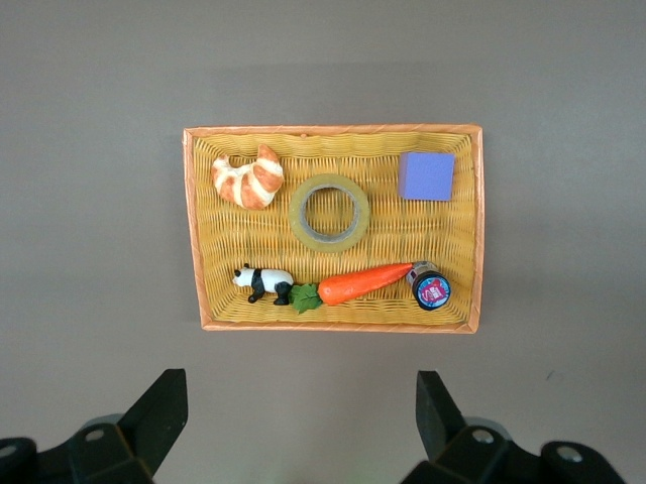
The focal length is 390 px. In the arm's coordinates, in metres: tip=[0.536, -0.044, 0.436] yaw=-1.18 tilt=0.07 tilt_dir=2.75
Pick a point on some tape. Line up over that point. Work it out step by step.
Tape: pixel (321, 242)
Going straight down, the gripper lands at: (332, 252)
Error right in the image ≈ -0.015 m
Error up in the image ≈ 0.015 m
Image right, in the arm's axes = (cos(yaw), sin(yaw)) = (cos(-1.18), sin(-1.18)) = (0.381, -0.925)
Image up, in the arm's axes = (-sin(yaw), cos(yaw)) = (0.925, 0.381)
Move = error right × image right + error up × image up = -0.015 × (0.381, -0.925) + 0.015 × (0.925, 0.381) = (0.008, 0.020) m
Goal = tip + move = (0.536, -0.044) + (0.008, 0.020) = (0.544, -0.024) m
Length of the move = √(0.008² + 0.020²) = 0.022 m
Lined up before moving (within 0.02 m)? 0.022 ≥ 0.02, so no
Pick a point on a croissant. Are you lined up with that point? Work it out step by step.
Croissant: pixel (249, 186)
Going straight down, the gripper lands at: (332, 252)
Error right in the image ≈ -0.112 m
Error up in the image ≈ 0.096 m
Image right, in the arm's axes = (cos(yaw), sin(yaw)) = (cos(-1.18), sin(-1.18)) = (0.381, -0.925)
Image up, in the arm's axes = (-sin(yaw), cos(yaw)) = (0.925, 0.381)
Move = error right × image right + error up × image up = -0.112 × (0.381, -0.925) + 0.096 × (0.925, 0.381) = (0.046, 0.140) m
Goal = tip + move = (0.536, -0.044) + (0.046, 0.140) = (0.582, 0.096) m
Length of the move = √(0.046² + 0.140²) = 0.147 m
Lined up (within 0.02 m)? 0.147 ≥ 0.02, so no
